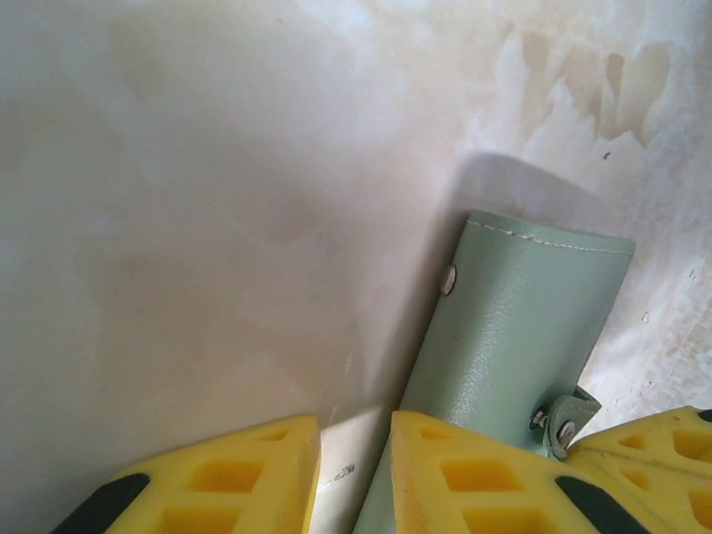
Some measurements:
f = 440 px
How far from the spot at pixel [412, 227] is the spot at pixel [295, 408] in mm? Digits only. 42
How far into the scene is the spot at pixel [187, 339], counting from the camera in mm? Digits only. 66
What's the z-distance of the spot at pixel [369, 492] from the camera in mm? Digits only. 108
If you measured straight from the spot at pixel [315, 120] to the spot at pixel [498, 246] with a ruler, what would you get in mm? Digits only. 43
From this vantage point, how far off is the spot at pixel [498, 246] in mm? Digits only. 85
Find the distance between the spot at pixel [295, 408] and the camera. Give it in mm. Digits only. 85
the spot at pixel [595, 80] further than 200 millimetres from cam No
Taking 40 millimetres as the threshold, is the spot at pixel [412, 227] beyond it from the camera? Yes
